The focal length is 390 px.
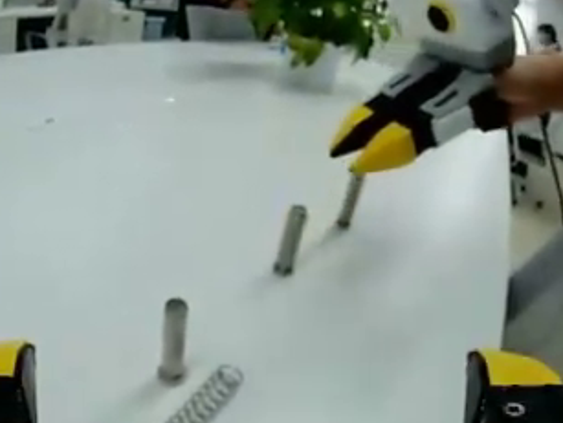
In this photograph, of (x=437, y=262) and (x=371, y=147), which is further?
(x=437, y=262)

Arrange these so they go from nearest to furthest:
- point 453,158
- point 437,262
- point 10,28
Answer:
1. point 437,262
2. point 453,158
3. point 10,28

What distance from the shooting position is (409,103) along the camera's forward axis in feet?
0.956

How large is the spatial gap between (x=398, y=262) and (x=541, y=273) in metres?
0.160

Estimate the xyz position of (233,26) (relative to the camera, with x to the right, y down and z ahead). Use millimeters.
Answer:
(-193, -764, 1471)

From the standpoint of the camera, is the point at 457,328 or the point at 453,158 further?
the point at 453,158

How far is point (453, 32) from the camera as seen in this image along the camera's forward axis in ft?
0.821

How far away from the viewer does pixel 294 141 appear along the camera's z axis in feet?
1.876

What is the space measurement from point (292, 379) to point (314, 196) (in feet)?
0.803

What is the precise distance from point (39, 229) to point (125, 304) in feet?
0.372

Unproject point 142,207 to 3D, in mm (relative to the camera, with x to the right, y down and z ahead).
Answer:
(-127, -2, 340)

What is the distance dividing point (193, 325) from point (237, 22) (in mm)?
1492

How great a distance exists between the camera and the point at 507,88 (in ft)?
0.865

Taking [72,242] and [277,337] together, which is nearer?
[277,337]

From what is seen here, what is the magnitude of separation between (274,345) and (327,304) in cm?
5.9

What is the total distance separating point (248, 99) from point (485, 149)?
0.543 m

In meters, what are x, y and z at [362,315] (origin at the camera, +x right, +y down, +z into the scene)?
(0.060, 0.078, 0.276)

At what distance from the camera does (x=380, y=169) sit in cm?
26.8

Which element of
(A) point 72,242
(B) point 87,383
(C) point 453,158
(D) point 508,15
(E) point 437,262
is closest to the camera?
(B) point 87,383

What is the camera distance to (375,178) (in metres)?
0.510

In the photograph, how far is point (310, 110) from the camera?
2.464 ft

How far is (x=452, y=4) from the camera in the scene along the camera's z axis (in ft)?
0.774

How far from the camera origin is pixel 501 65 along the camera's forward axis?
9.96 inches
